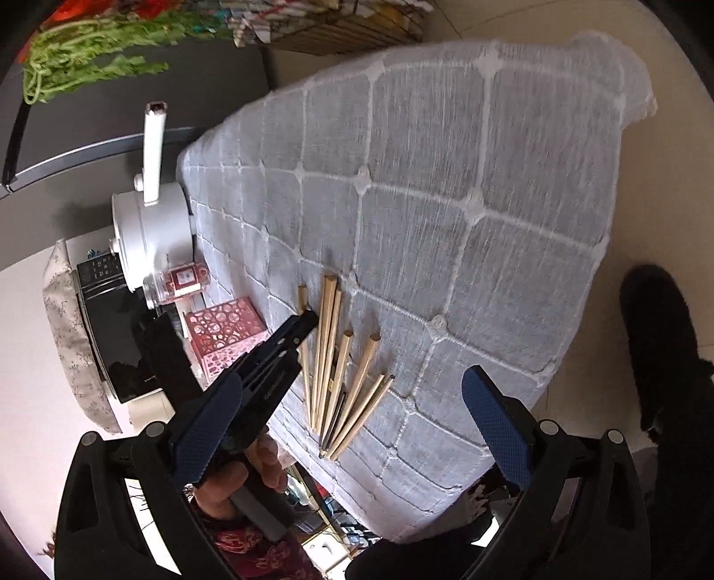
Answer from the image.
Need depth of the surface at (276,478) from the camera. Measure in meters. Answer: The surface at (276,478) has a depth from the camera of 0.187 meters.
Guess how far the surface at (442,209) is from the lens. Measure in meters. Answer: Relative to the camera, the surface at (442,209) sits at a depth of 0.127 meters.
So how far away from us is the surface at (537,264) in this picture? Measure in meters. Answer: The distance from the camera to the surface at (537,264) is 0.101 meters.
